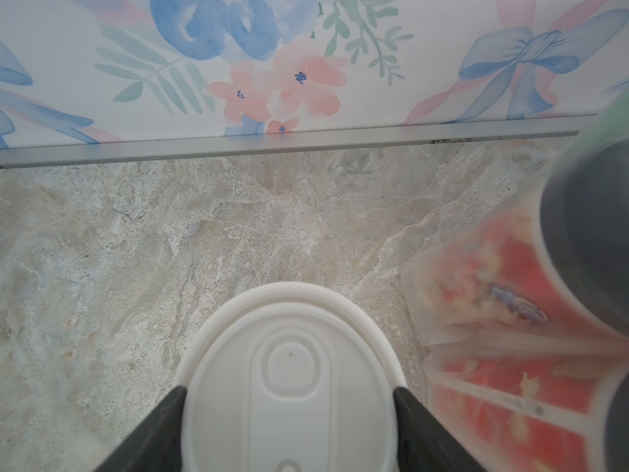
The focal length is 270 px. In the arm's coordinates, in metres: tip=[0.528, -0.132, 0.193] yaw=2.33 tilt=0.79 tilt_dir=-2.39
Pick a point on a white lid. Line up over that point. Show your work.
White lid: at (290, 354)
Where the gripper would land: (294, 397)
Offset right in the image ~ -0.002 m
Offset up in the image ~ 0.014 m
Image right, in the arm's axes = (cos(yaw), sin(yaw)) = (cos(2.33), sin(2.33)) = (-0.688, 0.725)
Image up, in the arm's axes = (-sin(yaw), cos(yaw)) = (-0.725, -0.688)
Move = offset right * image right + offset up * image up = -0.002 * (-0.688, 0.725) + 0.014 * (-0.725, -0.688) = (-0.009, -0.011) m
Target = tip + move = (0.528, -0.132) + (-0.009, -0.011) = (0.519, -0.143) m
Distance to move = sqrt((-0.009)**2 + (-0.011)**2) = 0.014 m
Lined up to begin with (within 0.02 m)? 0.014 < 0.02, so yes
